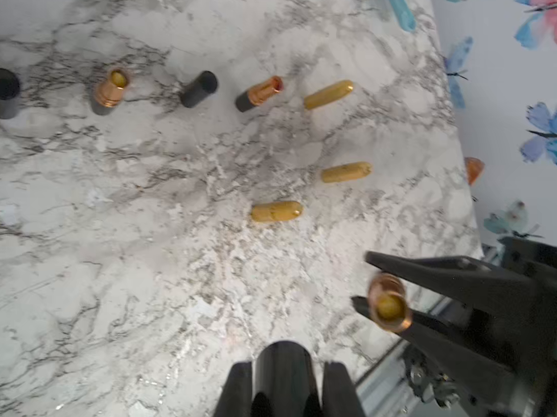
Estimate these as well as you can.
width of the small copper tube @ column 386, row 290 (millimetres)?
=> 19 millimetres
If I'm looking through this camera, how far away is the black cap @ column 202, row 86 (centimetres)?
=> 30.8 centimetres
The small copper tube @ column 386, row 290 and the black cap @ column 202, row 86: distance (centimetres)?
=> 22.6 centimetres
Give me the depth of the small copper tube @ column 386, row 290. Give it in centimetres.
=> 17.2 centimetres
